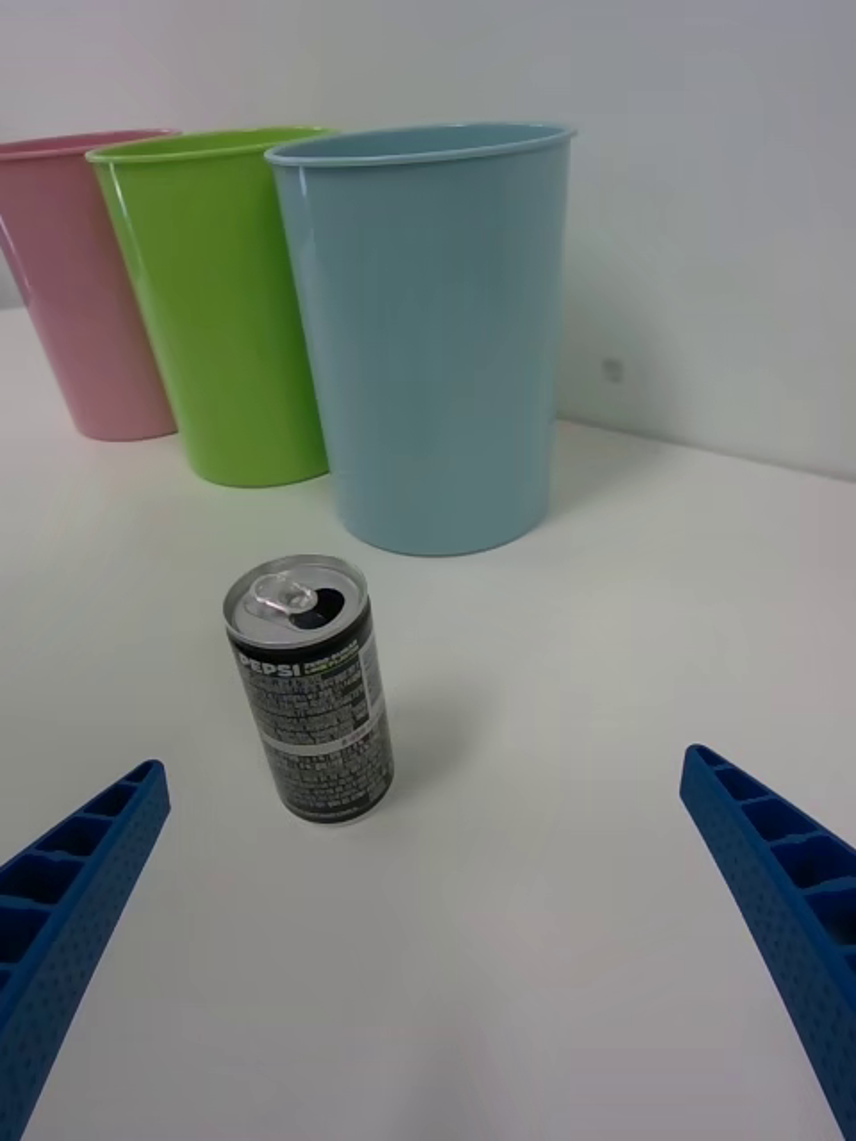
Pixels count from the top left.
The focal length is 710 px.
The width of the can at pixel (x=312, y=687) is 0.05 meters.
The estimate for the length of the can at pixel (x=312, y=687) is 0.11 meters.
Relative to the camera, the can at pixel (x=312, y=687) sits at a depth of 0.24 meters.
